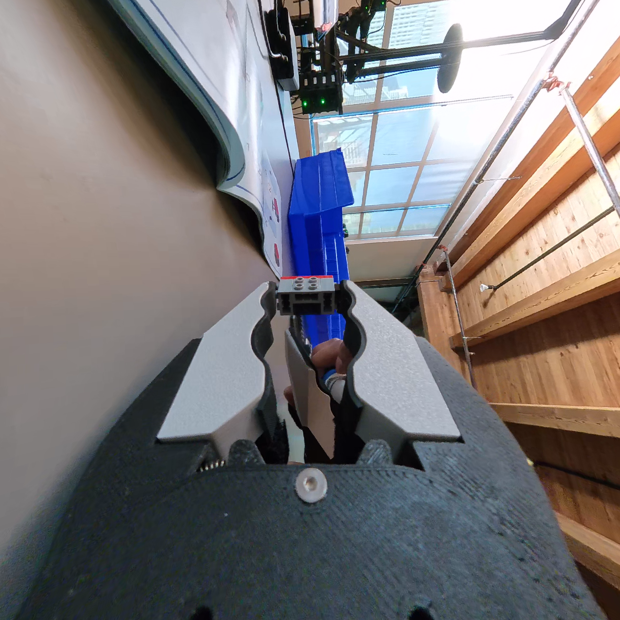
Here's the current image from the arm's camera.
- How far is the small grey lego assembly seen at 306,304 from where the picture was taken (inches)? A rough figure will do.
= 6
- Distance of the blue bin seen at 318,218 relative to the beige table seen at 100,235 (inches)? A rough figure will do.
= 14
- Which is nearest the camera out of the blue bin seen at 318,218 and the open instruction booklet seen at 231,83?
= open instruction booklet
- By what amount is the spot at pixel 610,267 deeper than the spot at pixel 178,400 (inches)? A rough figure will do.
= 80
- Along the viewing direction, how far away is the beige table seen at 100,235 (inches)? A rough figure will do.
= 3
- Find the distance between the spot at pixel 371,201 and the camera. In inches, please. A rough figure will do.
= 155
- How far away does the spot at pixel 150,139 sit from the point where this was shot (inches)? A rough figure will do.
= 4
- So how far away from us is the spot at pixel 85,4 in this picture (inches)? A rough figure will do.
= 3
